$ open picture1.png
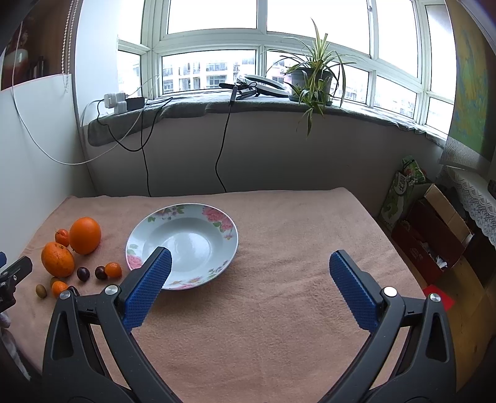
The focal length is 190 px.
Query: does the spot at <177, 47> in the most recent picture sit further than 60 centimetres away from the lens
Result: Yep.
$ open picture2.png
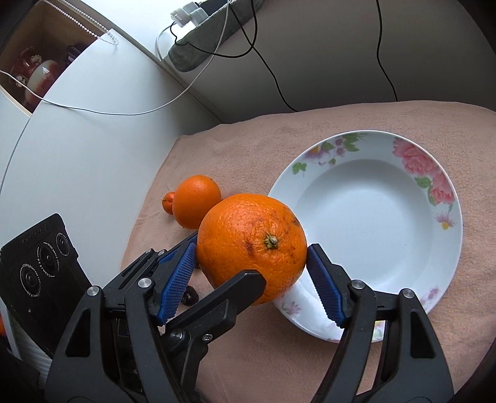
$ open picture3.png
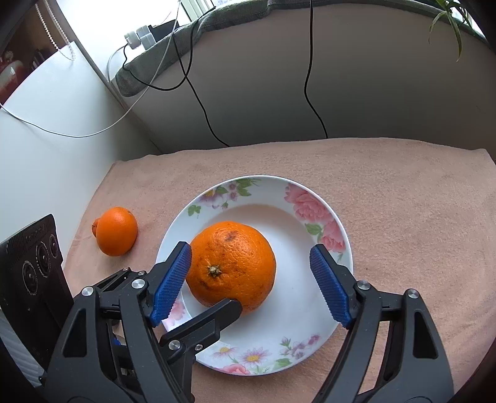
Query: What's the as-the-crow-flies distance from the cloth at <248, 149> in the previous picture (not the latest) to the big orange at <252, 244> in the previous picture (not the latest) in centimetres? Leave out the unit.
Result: 21
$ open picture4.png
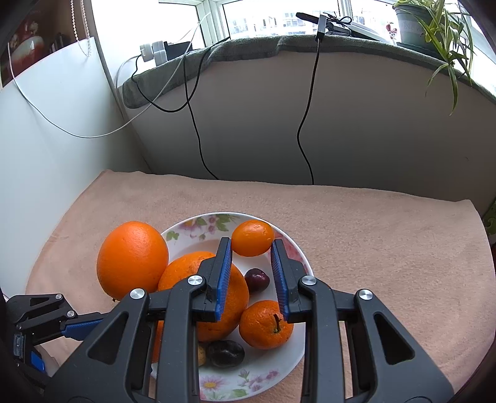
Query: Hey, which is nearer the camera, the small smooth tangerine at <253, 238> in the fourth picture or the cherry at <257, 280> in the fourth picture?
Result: small smooth tangerine
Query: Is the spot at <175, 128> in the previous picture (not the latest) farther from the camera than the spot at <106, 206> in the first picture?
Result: Yep.
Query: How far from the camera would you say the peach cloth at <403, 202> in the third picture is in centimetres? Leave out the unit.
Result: 15
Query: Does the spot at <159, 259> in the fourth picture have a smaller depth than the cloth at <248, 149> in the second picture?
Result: Yep.
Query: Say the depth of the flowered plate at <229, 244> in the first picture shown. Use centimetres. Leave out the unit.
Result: 27
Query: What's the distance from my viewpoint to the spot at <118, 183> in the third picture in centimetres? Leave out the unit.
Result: 36
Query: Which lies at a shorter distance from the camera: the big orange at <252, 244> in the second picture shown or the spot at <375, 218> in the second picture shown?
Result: big orange at <252, 244> in the second picture shown
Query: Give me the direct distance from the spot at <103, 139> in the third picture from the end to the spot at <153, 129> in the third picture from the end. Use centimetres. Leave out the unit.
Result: 14
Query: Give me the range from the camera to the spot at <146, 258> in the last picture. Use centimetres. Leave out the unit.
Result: 13
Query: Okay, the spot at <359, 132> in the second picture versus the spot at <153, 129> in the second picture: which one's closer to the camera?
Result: spot at <359, 132> in the second picture
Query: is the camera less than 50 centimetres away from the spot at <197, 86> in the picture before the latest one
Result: Yep.
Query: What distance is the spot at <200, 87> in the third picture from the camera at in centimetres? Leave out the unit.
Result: 34
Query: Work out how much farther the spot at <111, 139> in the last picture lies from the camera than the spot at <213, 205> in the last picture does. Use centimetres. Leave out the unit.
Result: 18
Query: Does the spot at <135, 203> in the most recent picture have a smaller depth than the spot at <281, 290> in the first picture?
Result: Nope.
